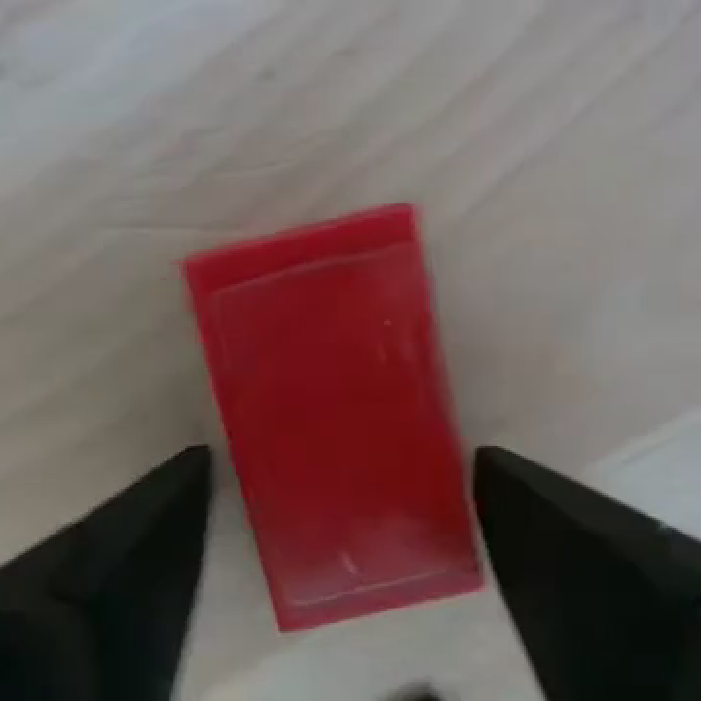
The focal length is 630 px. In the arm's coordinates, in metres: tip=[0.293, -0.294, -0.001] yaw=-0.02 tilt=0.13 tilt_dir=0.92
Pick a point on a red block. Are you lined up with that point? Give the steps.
Red block: pixel (330, 413)
Where the gripper would land: (337, 466)
Gap right in the image ≈ -0.003 m
Gap up in the image ≈ 0.015 m
Image right, in the arm's axes = (cos(yaw), sin(yaw)) = (cos(-0.02), sin(-0.02)) = (1.000, -0.020)
Image up, in the arm's axes = (-sin(yaw), cos(yaw)) = (0.020, 1.000)
Move = gap right × image right + gap up × image up = -0.003 × (1.000, -0.020) + 0.015 × (0.020, 1.000) = (-0.003, 0.015) m
Goal = tip + move = (0.293, -0.294) + (-0.003, 0.015) = (0.290, -0.279) m
Distance to move = √((-0.003)² + 0.015²) = 0.015 m
Lined up (within 0.02 m)? 0.015 < 0.02, so yes
